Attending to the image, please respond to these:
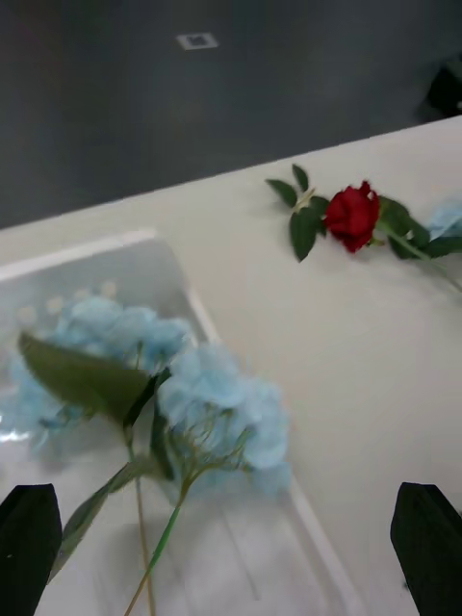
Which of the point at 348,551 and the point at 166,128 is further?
the point at 166,128

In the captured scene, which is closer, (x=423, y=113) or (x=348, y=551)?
(x=348, y=551)

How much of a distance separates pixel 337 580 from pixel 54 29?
2.83 m

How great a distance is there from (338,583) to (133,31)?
9.230ft

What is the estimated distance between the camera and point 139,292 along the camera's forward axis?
38.6 centimetres

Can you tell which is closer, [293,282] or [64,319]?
[64,319]

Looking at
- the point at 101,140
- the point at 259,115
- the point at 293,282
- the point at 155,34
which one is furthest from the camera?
the point at 155,34

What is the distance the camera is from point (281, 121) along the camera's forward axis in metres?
2.00

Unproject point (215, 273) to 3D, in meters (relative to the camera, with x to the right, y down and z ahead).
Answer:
(-0.017, -0.043, 0.475)

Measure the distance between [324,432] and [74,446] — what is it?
0.25 m

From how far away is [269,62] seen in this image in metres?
2.29

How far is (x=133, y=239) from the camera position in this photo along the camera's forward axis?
339mm

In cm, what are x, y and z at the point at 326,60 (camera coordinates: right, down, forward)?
(62.5, -158.9, 238.9)

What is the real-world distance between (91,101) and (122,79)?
254 millimetres

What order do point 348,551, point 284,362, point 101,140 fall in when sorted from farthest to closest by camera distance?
point 101,140, point 284,362, point 348,551

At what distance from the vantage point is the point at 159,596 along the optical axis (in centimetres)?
29.9

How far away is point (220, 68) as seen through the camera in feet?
7.15

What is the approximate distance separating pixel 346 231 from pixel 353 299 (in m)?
0.09

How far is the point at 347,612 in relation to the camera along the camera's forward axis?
0.29 metres

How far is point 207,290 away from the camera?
0.46 m

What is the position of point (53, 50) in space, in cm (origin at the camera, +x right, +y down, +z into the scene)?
(-96.6, -142.2, 205.4)

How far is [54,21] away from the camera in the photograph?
7.198 ft

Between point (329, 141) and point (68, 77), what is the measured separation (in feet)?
4.61
